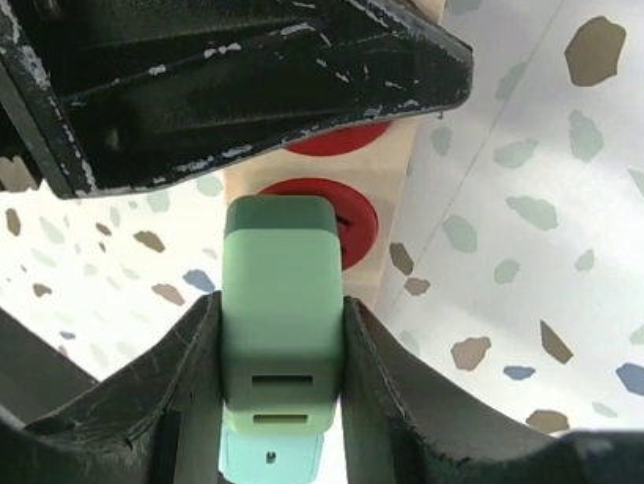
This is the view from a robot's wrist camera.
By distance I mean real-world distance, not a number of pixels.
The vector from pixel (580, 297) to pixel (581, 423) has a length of 56 mm.
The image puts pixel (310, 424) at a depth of 139 mm.
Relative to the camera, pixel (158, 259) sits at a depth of 307 mm.
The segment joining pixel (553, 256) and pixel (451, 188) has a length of 40 mm.
